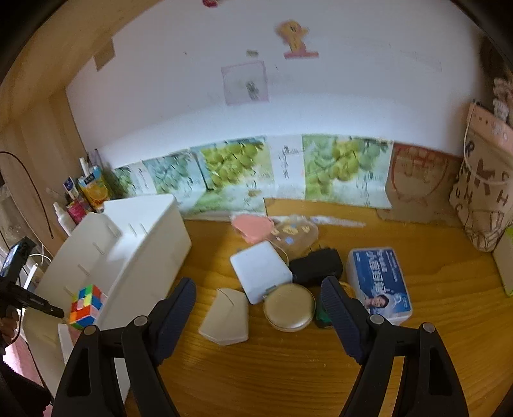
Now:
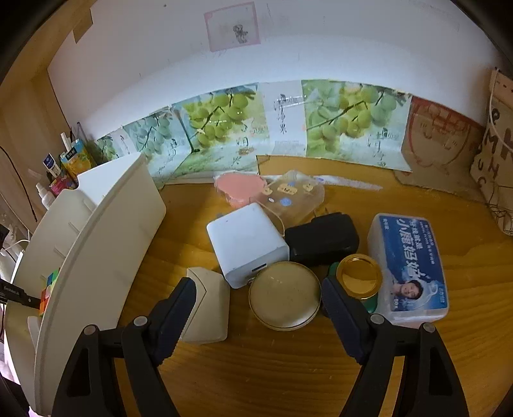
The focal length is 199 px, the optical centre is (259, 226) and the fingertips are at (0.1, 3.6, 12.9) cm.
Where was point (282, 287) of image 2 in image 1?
[287, 301]
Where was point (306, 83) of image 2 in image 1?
[306, 137]
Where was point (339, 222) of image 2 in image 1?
[328, 255]
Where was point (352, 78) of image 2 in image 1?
[343, 131]
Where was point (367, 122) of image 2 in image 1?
[356, 168]
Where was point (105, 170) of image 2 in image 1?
[135, 204]
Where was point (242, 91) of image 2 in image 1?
[253, 142]
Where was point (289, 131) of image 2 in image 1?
[291, 177]
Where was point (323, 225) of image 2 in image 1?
[316, 257]
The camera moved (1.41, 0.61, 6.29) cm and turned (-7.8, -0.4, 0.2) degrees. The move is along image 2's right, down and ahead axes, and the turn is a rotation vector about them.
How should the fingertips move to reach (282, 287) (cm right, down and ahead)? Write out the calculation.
Match in image 1: (287, 301)
Lens distortion: too large to triangulate
Estimated depth ≈ 13.7 cm
Right of the camera ≈ 1.7 cm
Down from the camera ≈ 4.4 cm
Offset = (right, down, depth) - fingertips = (1.7, 4.4, 13.7) - (0.1, 3.6, 12.9) = (1.6, 0.8, 0.8) cm
Is that point where the fingertips would close? maybe
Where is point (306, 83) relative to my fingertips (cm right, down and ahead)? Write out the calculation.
Match in image 1: (306, 137)
Lens distortion: too large to triangulate
Estimated depth ≈ 20.8 cm
Right of the camera ≈ 6.3 cm
Down from the camera ≈ -19.0 cm
Offset = (right, down, depth) - fingertips = (6.3, -19.0, 20.8) - (0.1, 3.6, 12.9) = (6.2, -22.6, 7.9) cm
Is that point where the fingertips would close? no
